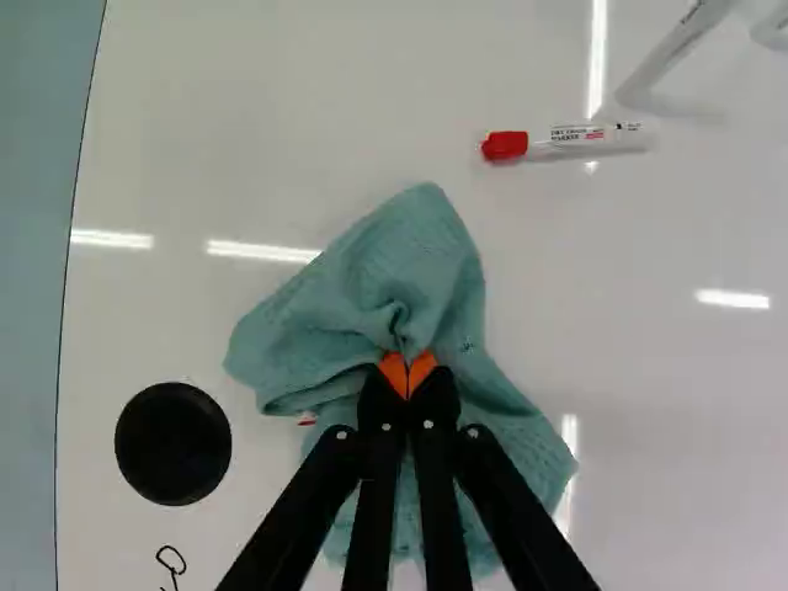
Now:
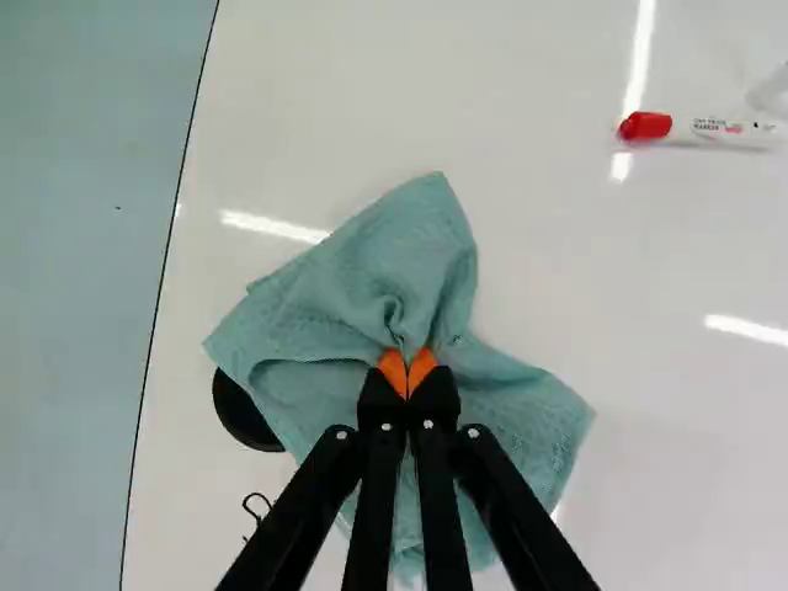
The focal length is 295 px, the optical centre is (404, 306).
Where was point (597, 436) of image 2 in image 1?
hidden
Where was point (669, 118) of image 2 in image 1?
[524, 134]
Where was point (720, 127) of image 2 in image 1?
[581, 135]
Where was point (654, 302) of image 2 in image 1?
[535, 315]
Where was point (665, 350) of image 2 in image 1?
[552, 361]
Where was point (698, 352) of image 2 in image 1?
[586, 360]
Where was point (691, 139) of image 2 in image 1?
[553, 151]
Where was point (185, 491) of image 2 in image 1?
[102, 547]
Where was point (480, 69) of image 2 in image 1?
[340, 107]
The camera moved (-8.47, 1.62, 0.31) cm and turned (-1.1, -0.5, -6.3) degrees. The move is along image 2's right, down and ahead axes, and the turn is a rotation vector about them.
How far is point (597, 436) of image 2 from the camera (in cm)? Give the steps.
Same point in image 1: hidden, so can't triangulate
Estimated depth ≈ 21.2 cm
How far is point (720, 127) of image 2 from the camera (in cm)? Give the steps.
Same point in image 1: (581, 135)
Lens distortion: too large to triangulate
Estimated depth ≈ 19.6 cm
